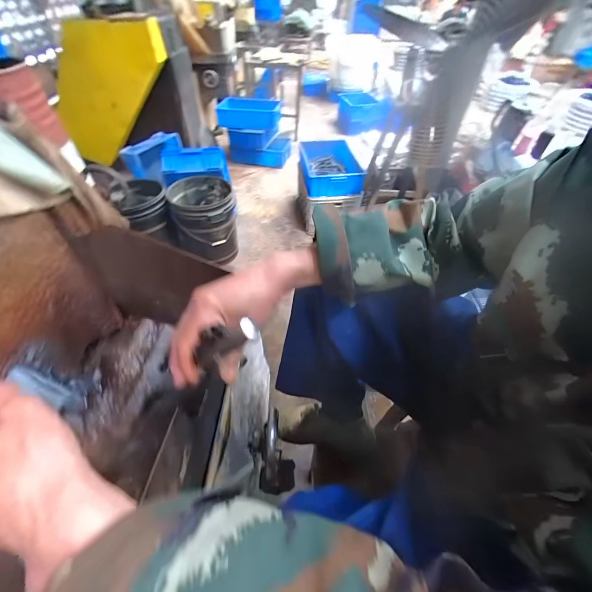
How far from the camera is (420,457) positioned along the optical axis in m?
0.329

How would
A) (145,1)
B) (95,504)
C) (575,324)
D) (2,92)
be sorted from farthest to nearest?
(145,1) > (2,92) > (575,324) > (95,504)

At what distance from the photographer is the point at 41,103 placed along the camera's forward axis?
1.344 meters

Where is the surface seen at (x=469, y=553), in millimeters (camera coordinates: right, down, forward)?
(160, 237, 266)

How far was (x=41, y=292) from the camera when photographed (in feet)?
1.501

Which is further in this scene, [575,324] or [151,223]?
[151,223]

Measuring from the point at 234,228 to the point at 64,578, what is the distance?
1.659m

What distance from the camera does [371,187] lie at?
87.93 inches

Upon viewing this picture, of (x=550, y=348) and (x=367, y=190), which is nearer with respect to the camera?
(x=550, y=348)

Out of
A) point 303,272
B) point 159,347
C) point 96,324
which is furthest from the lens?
point 96,324

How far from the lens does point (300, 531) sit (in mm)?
178

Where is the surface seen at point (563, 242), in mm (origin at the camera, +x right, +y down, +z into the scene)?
(194, -39, 211)

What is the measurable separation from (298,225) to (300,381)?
5.465ft

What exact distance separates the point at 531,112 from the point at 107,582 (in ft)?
8.667

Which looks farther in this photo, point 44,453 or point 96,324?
point 96,324

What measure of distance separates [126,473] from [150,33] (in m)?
2.654

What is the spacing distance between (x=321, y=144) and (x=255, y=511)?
7.227 ft

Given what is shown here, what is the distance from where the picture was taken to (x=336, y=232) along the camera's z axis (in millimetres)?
322

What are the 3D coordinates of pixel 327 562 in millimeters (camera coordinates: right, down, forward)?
(18, 150, 164)

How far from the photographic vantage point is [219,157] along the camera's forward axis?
70.27 inches

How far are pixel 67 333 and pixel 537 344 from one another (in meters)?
0.682

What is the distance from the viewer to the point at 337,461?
0.696m

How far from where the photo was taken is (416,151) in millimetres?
2080
